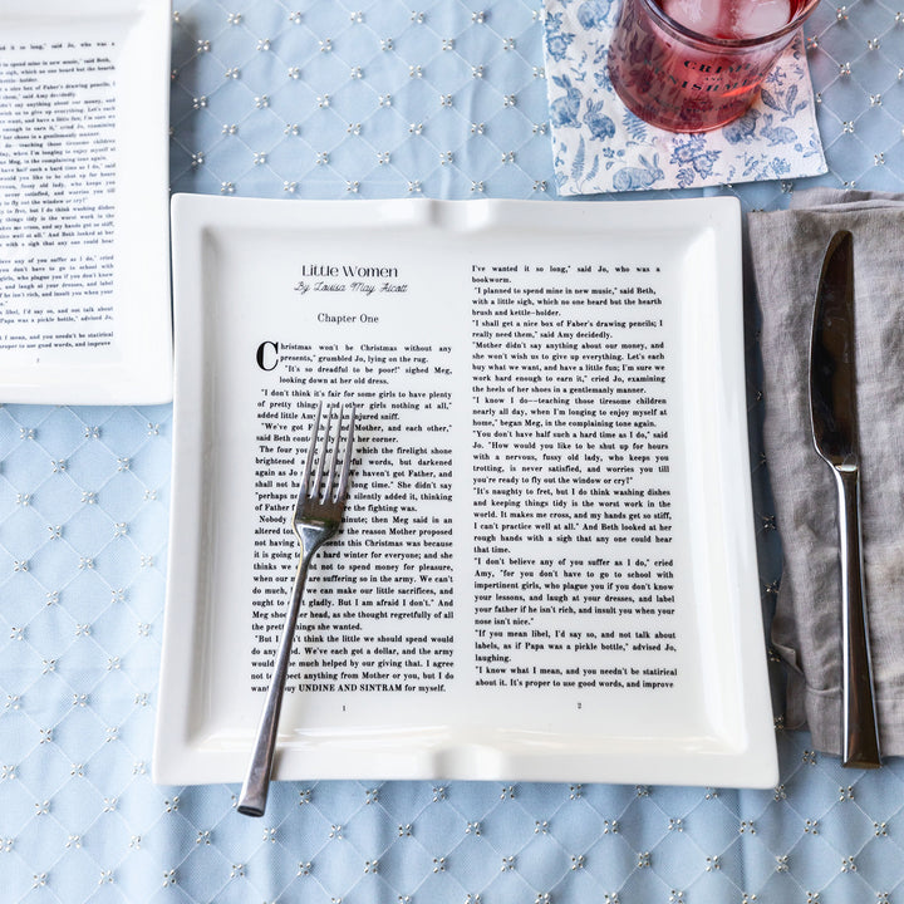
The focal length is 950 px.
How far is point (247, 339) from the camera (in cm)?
46.6
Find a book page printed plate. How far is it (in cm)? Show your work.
Pixel: (470, 492)
Opposite edges: (173, 211), (771, 784)
Size in the image = √((771 - 173)² + (784 - 211)²) = 828 px
Actual size ≈ 39.7 cm
Depth = focal length · actual size / size in the image = 950 · 39.7 / 828 = 45.5 cm
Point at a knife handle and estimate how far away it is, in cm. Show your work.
Pixel: (855, 634)
Opposite edges: (843, 466), (863, 767)
Size in the image = √((863 - 843)² + (767 - 466)²) = 302 px
Actual size ≈ 13.7 cm
Depth = focal length · actual size / size in the image = 950 · 13.7 / 302 = 43.1 cm
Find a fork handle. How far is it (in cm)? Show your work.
Pixel: (273, 707)
Opposite edges: (250, 815), (305, 551)
Size in the image = √((305 - 250)² + (815 - 551)²) = 270 px
Actual size ≈ 11.9 cm
Depth = focal length · actual size / size in the image = 950 · 11.9 / 270 = 41.9 cm
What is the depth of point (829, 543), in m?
0.450
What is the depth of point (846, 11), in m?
0.498
